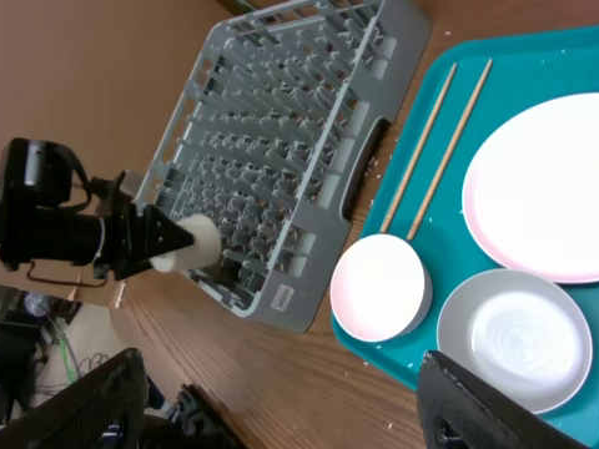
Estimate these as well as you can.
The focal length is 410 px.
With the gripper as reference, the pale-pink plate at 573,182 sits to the right.
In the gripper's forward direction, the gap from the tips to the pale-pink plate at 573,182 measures 294 millimetres.
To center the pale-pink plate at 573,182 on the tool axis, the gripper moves 278 millimetres to the right and 53 millimetres down.
